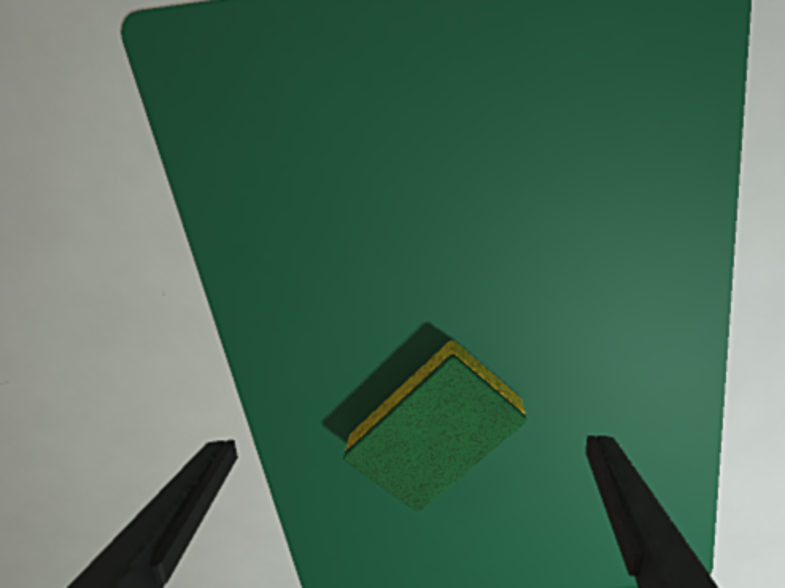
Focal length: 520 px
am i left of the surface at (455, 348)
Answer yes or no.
yes
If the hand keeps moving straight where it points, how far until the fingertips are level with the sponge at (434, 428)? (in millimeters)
171
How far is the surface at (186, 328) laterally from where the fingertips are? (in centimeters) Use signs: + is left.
+16
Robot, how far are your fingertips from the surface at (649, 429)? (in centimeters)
29
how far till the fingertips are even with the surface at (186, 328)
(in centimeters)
20
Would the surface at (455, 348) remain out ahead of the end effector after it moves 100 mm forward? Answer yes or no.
yes
